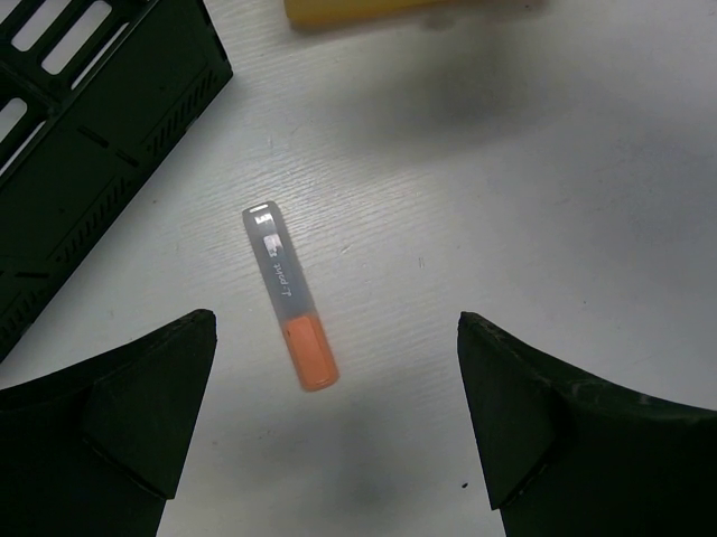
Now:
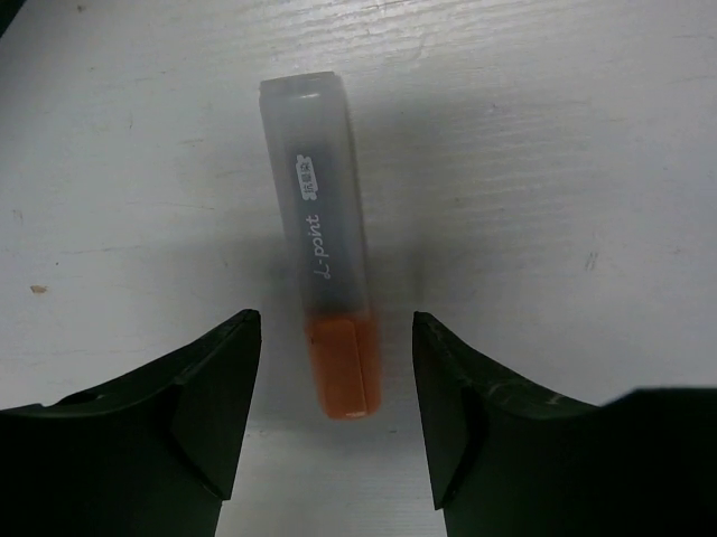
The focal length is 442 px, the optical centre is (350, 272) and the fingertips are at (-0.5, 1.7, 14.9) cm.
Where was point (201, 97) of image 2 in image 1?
[213, 227]
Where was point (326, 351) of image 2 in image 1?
[297, 339]
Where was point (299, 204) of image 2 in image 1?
[268, 260]
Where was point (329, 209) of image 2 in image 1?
[285, 259]
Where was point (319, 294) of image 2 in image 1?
[286, 307]
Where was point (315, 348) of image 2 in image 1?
[290, 340]
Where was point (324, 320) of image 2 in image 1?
[291, 319]
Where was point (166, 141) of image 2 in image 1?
[196, 252]
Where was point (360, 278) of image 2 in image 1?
[308, 295]
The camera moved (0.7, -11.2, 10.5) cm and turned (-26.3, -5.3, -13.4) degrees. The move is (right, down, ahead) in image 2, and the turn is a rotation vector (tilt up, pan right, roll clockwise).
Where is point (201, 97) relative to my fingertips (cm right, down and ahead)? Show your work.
Match in image 1: (213, 227)
Lens distortion: small
Corrected for the turn = (213, 227) rotated by (26.3, 5.3, 13.4) degrees = (278, -33)
Parallax in y = -33 - 97 = -130 px
Pixels from centre = -33 - 272 = -305 px
Depth = (focal length * move down - pixels from centre * move ahead) / parallax = (442 * (-11.2) - (-305) * 10.5) / (-130) = (-4950.4 - (-3202.5)) / (-130) = -1747.9 / (-130) = 13.4 cm
Right of the camera = (x - centre x) * depth / focal length = (201 - 350) * 13.4 / 442 = -4.5 cm
Down from the camera = (y - centre y) * depth / focal length = (97 - 272) * 13.4 / 442 = -5.3 cm
Offset = (right, down, depth) - fingertips = (-4.5, -5.3, 13.4) - (-0.5, 1.7, 14.9) = (-4.0, -7.0, -1.5) cm
Is that point where the fingertips would close? no
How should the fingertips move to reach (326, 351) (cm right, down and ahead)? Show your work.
Match in image 1: (297, 339)
Lens distortion: small
Corrected for the turn = (297, 339) rotated by (26.3, 5.3, 13.4) degrees = (347, 123)
Parallax in y = 123 - 351 = -228 px
Pixels from centre = 123 - 272 = -149 px
Depth = (focal length * move down - pixels from centre * move ahead) / parallax = (442 * (-11.2) - (-149) * 10.5) / (-228) = (-4950.4 - (-1564.5)) / (-228) = -3385.9 / (-228) = 14.9 cm
Right of the camera = (x - centre x) * depth / focal length = (326 - 350) * 14.9 / 442 = -0.8 cm
Down from the camera = (y - centre y) * depth / focal length = (351 - 272) * 14.9 / 442 = 2.7 cm
Offset = (right, down, depth) - fingertips = (-0.8, 2.7, 14.9) - (-0.5, 1.7, 14.9) = (-0.3, 1.0, 0.0) cm
Is that point where the fingertips would close? yes
